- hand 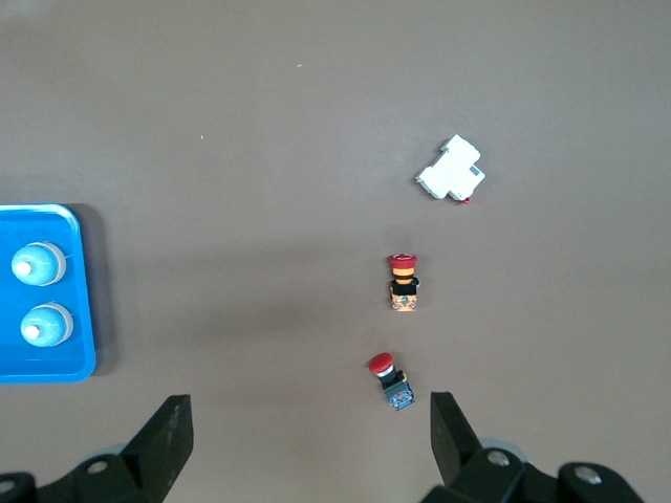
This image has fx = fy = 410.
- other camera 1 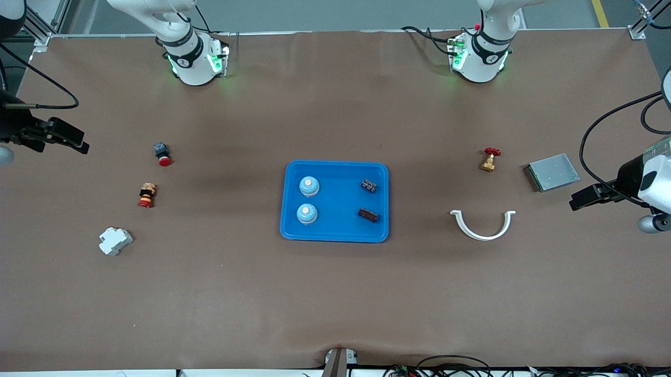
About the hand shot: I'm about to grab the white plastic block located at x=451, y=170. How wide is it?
8.3 centimetres.
